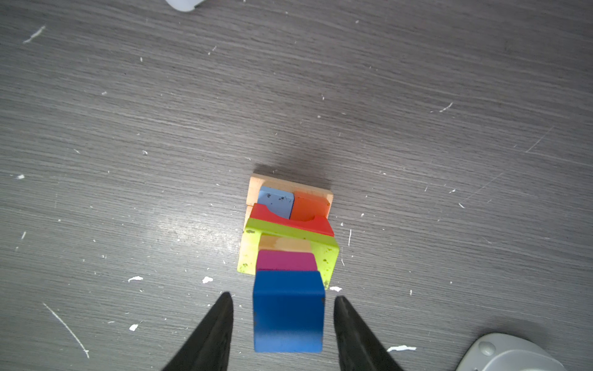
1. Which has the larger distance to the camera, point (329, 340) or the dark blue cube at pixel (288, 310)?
point (329, 340)
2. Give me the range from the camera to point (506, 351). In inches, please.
8.5
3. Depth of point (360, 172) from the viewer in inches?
7.5
